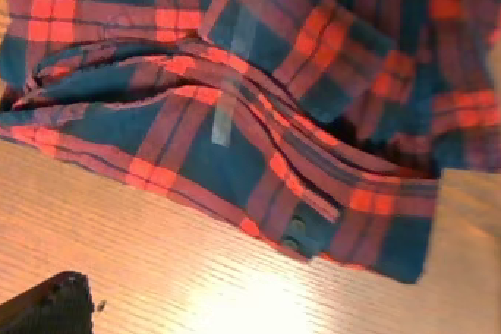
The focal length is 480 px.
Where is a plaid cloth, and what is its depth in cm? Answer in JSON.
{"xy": [359, 90], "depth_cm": 26.6}
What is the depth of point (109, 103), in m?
0.304
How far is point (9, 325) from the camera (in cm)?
7.4
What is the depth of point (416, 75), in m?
0.292
